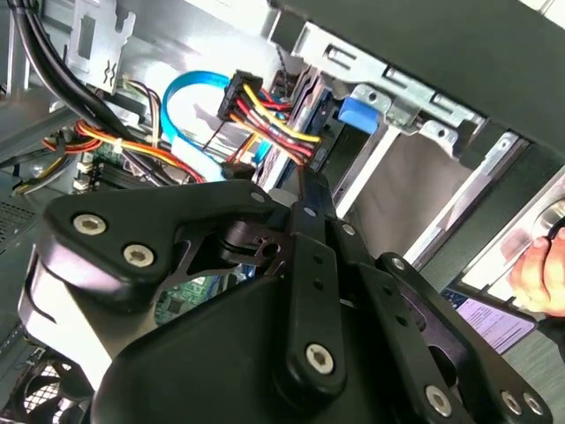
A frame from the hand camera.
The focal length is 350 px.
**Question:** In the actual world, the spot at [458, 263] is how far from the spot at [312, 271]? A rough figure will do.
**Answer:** ~12 cm

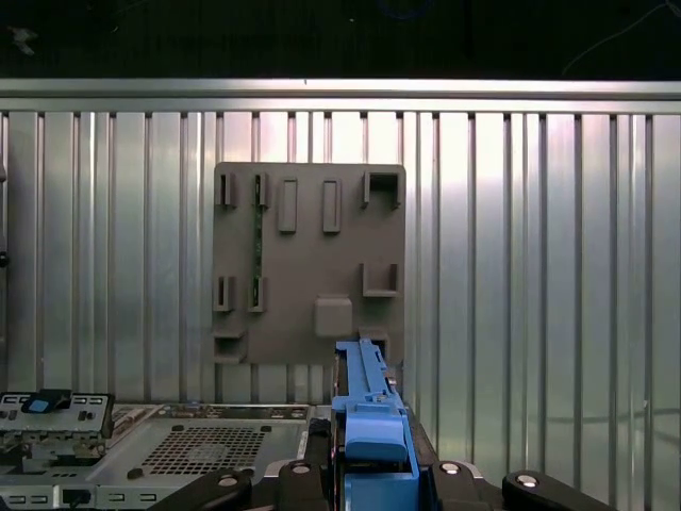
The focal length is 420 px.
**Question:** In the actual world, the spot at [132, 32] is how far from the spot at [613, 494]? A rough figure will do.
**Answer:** ~157 cm

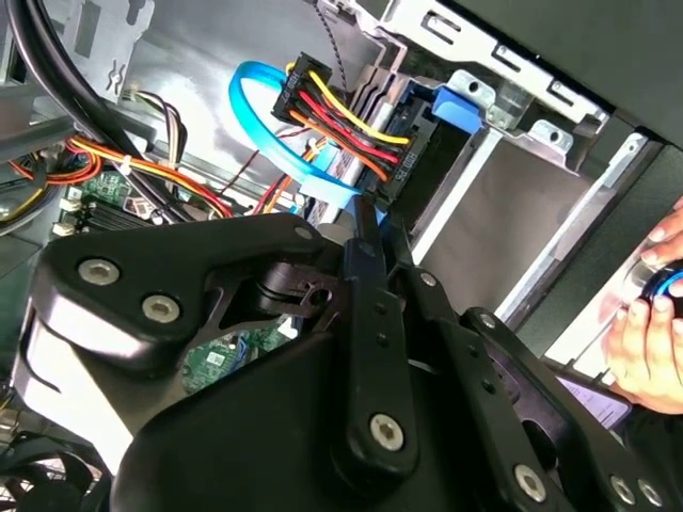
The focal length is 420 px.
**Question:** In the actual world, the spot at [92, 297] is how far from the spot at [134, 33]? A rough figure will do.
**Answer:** ~20 cm

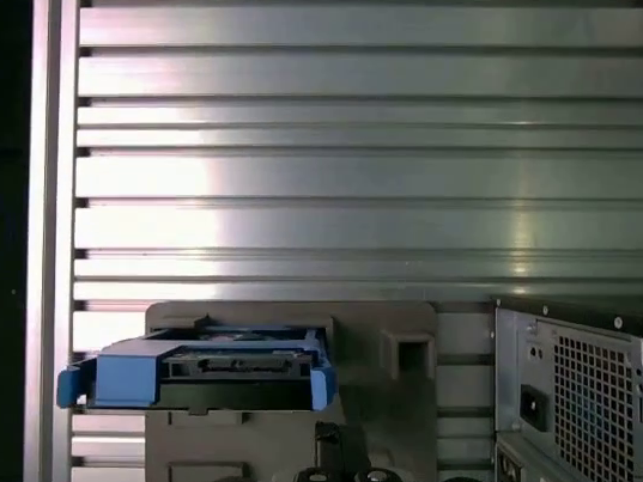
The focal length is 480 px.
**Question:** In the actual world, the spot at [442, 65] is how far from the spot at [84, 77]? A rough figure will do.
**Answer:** ~28 cm

